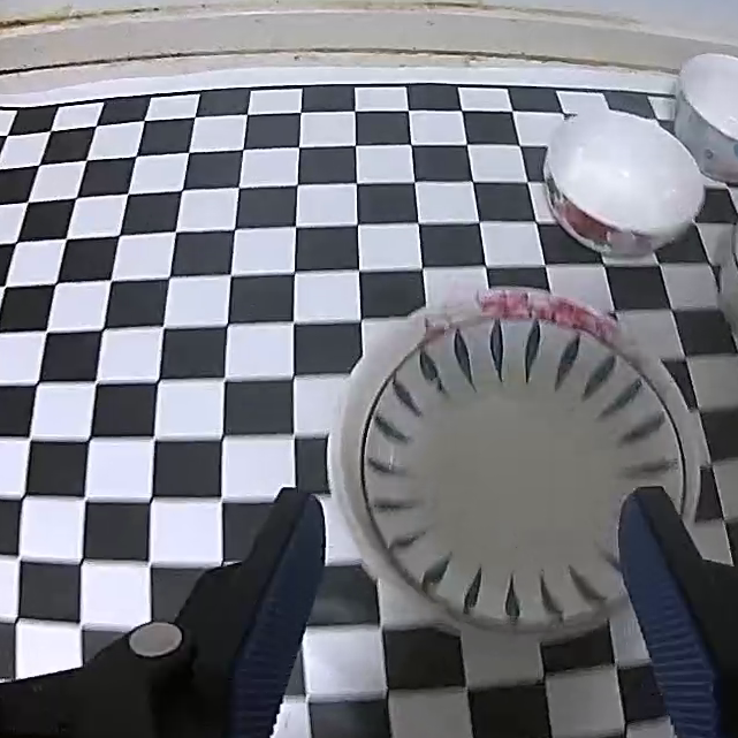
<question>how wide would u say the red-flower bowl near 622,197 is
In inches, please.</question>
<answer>The red-flower bowl near 622,197 is roughly 4.5 inches across.</answer>
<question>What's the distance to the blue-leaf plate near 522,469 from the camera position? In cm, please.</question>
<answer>The range from the camera to the blue-leaf plate near 522,469 is 40.2 centimeters.</answer>
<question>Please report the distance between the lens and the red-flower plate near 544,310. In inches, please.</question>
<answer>The estimated depth of the red-flower plate near 544,310 from the camera is 16.9 inches.</answer>
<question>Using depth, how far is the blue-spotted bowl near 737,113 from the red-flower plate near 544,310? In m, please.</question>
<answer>A straight line from the blue-spotted bowl near 737,113 to the red-flower plate near 544,310 would be 0.265 meters long.</answer>
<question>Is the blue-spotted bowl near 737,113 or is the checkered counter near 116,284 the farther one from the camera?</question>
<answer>Between the blue-spotted bowl near 737,113 and the checkered counter near 116,284, the one lying at greater depth is the blue-spotted bowl.</answer>
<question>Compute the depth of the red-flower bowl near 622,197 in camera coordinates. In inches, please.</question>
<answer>The distance from the camera to the red-flower bowl near 622,197 is 18.8 inches.</answer>
